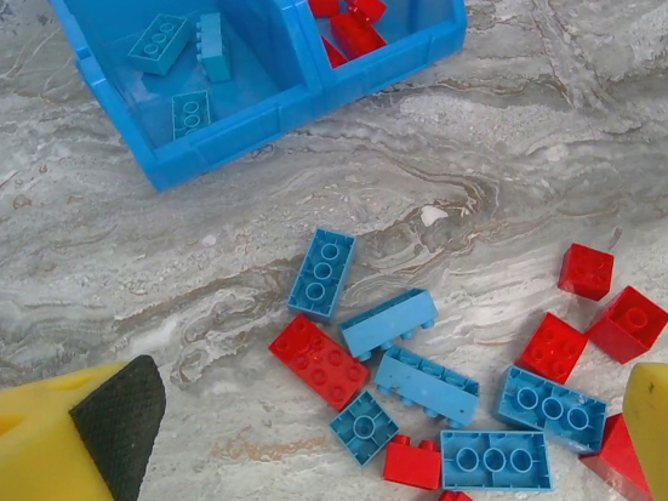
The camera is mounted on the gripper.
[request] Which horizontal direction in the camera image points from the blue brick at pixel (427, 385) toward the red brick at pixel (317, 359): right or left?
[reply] left
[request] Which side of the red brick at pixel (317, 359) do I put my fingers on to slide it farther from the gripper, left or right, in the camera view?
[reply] right
